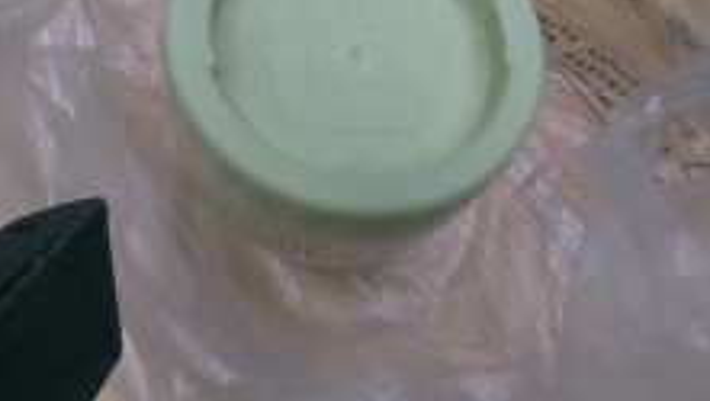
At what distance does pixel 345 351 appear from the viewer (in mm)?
191

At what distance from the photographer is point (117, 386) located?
0.591 feet

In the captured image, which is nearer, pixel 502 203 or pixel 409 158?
pixel 409 158

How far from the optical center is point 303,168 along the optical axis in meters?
0.132

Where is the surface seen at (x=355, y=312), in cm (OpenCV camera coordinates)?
(0.0, 3.1, 19.4)

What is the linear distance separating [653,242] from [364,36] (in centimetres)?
12.3

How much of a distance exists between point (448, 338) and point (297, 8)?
101 mm

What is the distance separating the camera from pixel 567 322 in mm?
205

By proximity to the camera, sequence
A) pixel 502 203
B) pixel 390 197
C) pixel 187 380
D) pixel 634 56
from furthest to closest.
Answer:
pixel 634 56
pixel 502 203
pixel 187 380
pixel 390 197

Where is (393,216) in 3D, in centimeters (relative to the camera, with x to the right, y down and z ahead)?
(0.7, 0.3, 13.3)

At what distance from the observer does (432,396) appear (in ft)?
0.630

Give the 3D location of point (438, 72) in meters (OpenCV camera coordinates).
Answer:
(0.018, -0.028, 0.150)

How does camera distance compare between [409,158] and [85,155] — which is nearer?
[409,158]

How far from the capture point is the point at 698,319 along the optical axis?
0.211 metres

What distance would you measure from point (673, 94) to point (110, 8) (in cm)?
18.6

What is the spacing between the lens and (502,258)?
20.8 centimetres

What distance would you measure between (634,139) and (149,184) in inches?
6.07

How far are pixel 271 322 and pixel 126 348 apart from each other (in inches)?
1.47

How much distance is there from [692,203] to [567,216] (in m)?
0.044

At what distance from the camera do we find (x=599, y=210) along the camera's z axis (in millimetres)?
218

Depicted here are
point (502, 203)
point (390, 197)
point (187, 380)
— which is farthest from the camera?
point (502, 203)

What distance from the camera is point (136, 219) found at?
0.186 m

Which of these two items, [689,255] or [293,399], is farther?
[689,255]
